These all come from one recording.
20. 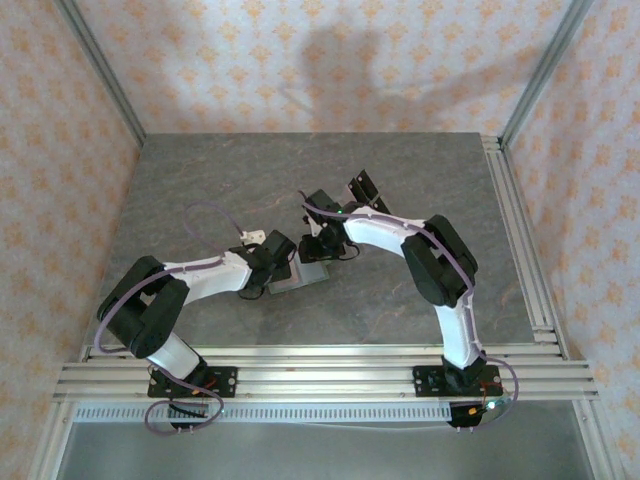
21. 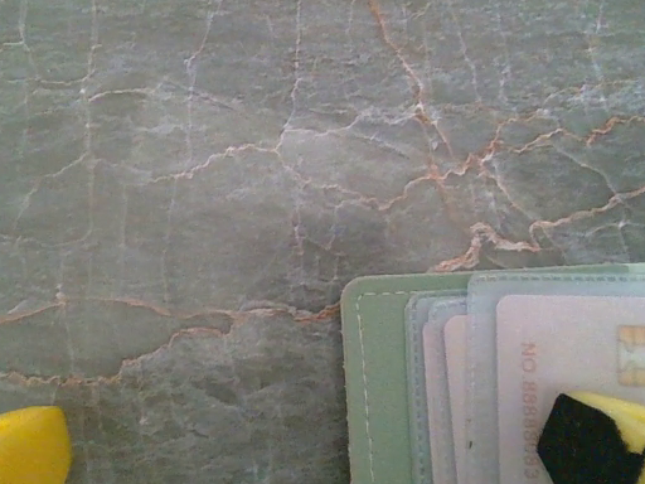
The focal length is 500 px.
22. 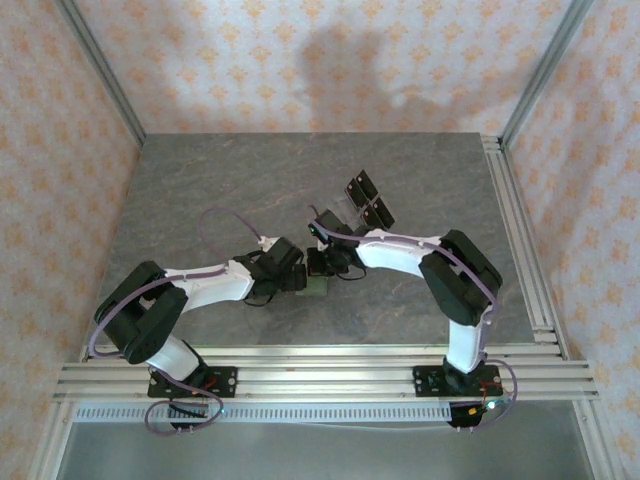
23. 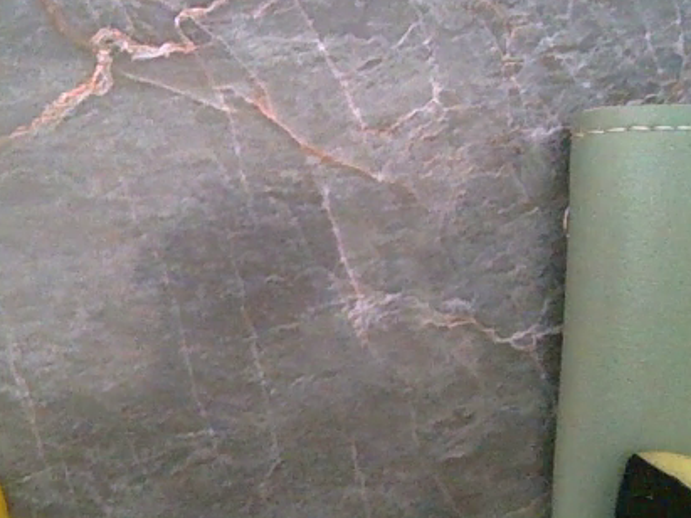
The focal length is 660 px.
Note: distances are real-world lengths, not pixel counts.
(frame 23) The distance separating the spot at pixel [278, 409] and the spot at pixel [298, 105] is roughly 45 mm.
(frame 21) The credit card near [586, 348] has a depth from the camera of 97 mm.
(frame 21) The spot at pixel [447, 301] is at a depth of 103 mm.
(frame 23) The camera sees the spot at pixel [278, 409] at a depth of 98 mm.
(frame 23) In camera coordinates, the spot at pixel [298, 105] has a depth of 98 mm.
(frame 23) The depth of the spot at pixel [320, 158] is 99 mm.
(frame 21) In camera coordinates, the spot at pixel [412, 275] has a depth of 104 mm.
